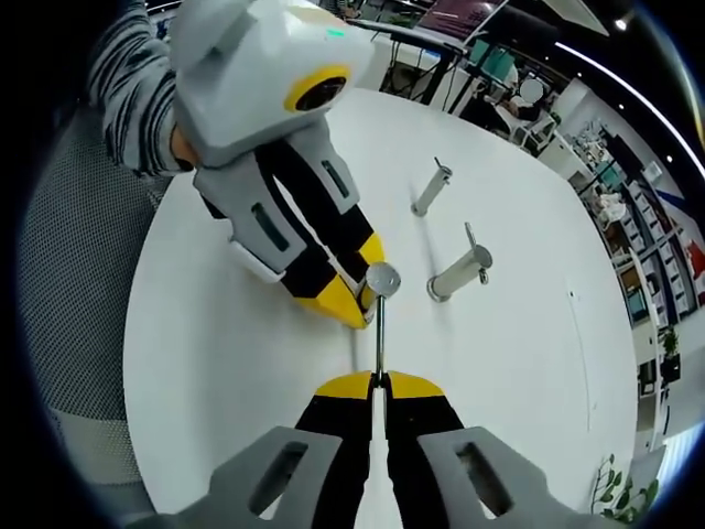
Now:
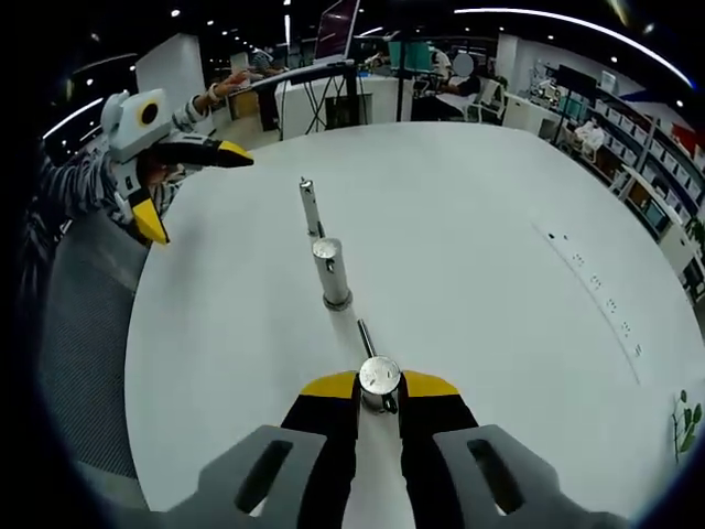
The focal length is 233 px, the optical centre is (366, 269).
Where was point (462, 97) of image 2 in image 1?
[516, 118]
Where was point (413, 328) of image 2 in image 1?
[487, 337]
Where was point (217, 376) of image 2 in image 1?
[300, 345]
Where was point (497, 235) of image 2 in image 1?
[542, 278]
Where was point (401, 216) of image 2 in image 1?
[486, 230]
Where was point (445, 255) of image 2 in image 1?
[512, 281]
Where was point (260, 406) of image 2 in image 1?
hidden
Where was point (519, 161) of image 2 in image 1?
[562, 214]
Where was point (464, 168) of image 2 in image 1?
[527, 203]
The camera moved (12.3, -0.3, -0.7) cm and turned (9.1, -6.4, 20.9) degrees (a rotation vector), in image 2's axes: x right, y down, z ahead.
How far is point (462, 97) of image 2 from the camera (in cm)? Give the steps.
Same point in image 1: (516, 118)
Lens distortion: too large to triangulate
Estimated depth ~ 165.4 cm
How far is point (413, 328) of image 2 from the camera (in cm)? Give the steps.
Same point in image 1: (487, 337)
Lens distortion: too large to triangulate
Estimated depth ~ 18.3 cm
